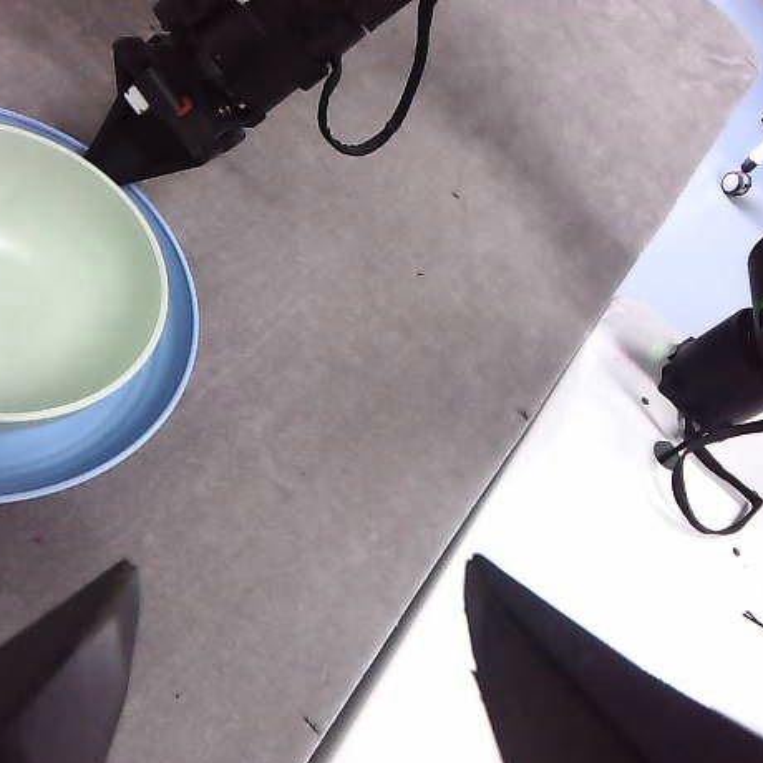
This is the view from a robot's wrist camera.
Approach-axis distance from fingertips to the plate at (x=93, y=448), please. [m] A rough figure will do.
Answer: 0.17 meters
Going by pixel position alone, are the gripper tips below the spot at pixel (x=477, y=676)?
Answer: no
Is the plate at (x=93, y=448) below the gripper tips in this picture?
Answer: no
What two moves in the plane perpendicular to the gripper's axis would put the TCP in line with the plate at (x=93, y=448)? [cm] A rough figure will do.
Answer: left 9 centimeters, down 6 centimeters
